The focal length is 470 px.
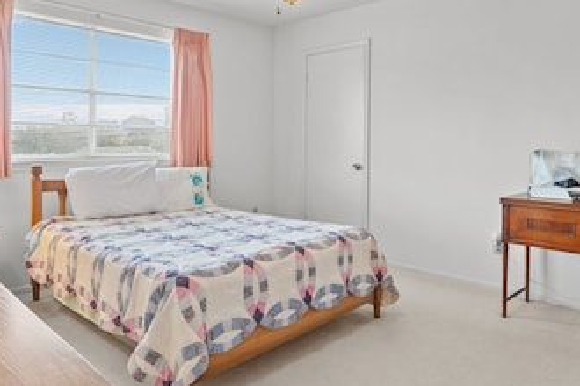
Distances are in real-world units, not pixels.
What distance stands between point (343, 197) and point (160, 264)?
106 inches

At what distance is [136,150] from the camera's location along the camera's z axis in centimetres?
434

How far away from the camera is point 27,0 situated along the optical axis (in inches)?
140

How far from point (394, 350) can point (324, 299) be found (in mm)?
476

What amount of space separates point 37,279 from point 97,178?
2.52 feet

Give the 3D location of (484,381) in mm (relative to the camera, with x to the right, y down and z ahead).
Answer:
(953, 904, 2339)

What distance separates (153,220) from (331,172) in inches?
76.9

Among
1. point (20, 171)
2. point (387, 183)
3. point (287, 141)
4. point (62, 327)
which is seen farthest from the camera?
point (287, 141)

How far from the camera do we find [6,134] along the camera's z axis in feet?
11.6

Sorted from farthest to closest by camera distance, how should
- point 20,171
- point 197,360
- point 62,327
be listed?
point 20,171 → point 62,327 → point 197,360

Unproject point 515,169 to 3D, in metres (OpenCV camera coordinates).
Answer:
(1.72, -0.19, 3.44)

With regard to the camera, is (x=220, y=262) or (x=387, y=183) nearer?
(x=220, y=262)

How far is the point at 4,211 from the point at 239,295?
224cm

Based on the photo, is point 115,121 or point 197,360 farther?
point 115,121

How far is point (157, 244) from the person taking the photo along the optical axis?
2.78 meters

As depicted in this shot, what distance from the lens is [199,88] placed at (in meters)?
4.57

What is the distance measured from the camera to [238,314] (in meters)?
2.34

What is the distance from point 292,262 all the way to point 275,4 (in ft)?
9.06

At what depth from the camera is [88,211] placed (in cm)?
350

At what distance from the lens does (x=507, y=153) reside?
11.4 feet

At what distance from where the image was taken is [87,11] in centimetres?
385

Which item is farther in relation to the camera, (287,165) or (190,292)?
(287,165)

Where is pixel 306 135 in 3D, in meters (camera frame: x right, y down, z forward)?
(0.19, -0.64, 5.04)
